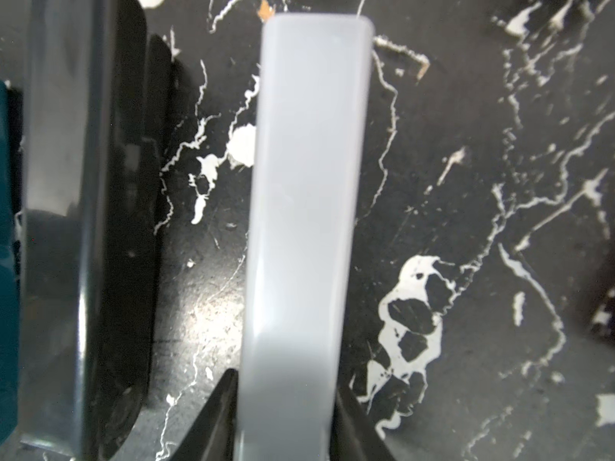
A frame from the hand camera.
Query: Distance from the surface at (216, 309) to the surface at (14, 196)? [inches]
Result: 4
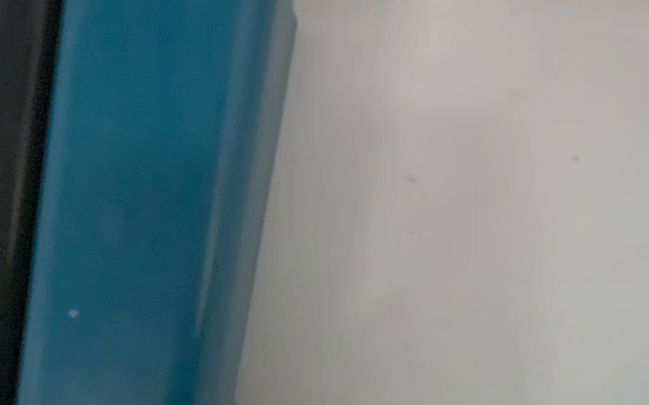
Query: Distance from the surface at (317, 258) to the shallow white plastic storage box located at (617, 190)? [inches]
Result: 2
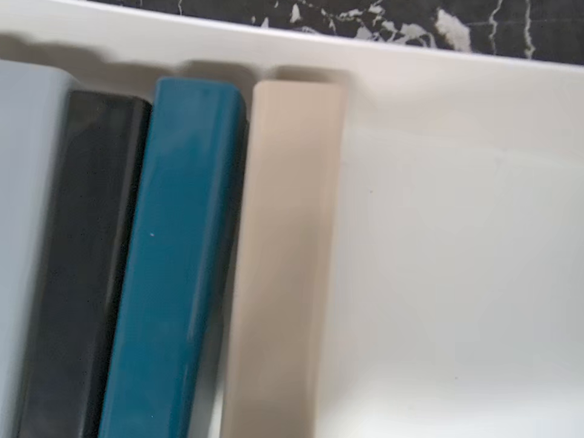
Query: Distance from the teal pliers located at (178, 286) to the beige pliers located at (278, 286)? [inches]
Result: 1
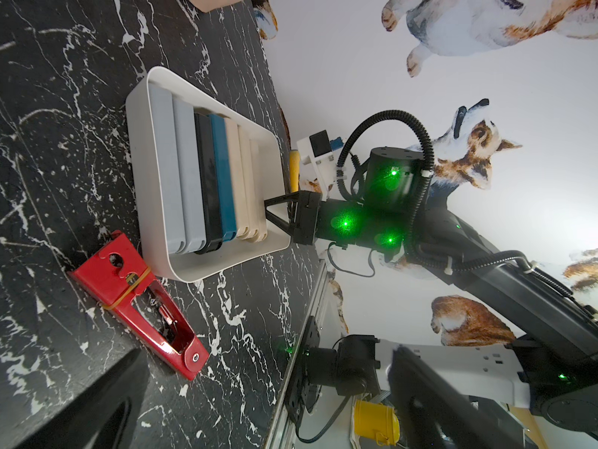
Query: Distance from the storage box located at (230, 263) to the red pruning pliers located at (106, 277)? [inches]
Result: 5
